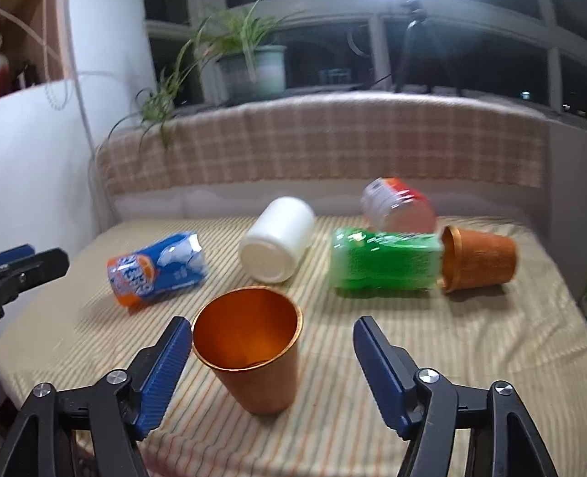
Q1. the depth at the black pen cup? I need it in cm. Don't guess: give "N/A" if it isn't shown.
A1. N/A

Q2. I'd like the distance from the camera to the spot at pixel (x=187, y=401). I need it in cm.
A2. Around 19.6 cm.

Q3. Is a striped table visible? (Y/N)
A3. Y.

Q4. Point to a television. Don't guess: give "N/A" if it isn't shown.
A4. N/A

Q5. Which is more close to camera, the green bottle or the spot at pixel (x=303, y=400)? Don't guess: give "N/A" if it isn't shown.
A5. The spot at pixel (x=303, y=400).

